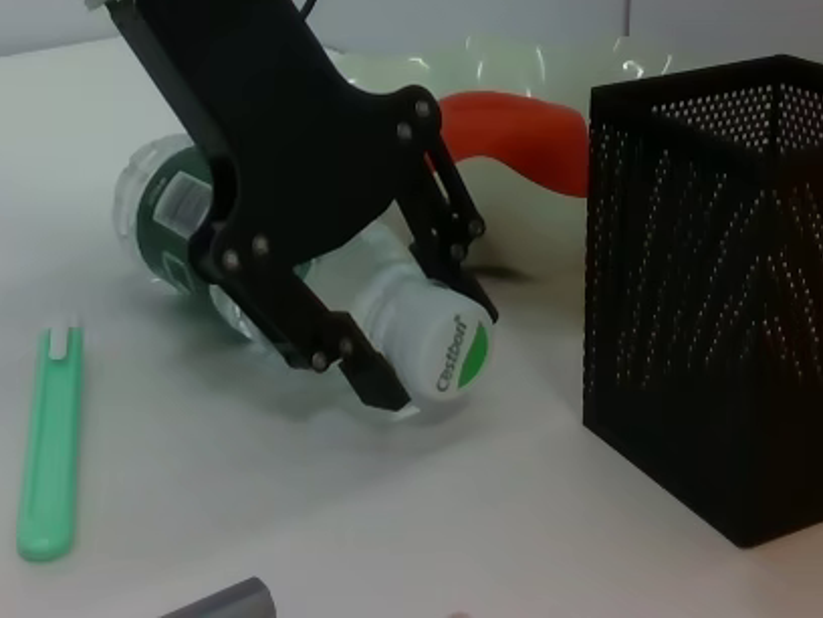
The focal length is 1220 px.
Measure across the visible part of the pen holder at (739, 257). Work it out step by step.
True size: about 14.0 cm
Edges: (751, 61), (751, 546)
Size in pixels = 546 - 61 = 485 px
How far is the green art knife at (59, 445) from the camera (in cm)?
37.5
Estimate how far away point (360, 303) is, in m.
0.386
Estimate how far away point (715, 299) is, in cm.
31.8
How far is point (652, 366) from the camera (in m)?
0.347
